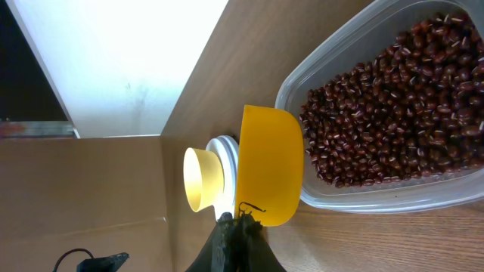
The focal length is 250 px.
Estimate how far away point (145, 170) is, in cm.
118.4
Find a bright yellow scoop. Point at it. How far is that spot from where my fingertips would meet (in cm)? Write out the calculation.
Where the fingertips would meet: at (239, 225), depth ≈ 9.5 cm
Bright yellow scoop: at (271, 146), depth ≈ 12.0 cm
Ahead = object depth − fingertip depth = 12.0 − 9.5 = 2.5 cm
Right of the fingertips ≈ 1.5 cm
Down from the fingertips ≈ -2.9 cm
Total distance = √(ahead² + right² + down²) = √(2.5² + 1.5² + (-2.9)²) = 4.1 cm
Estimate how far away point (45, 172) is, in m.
1.026
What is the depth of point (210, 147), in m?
0.496
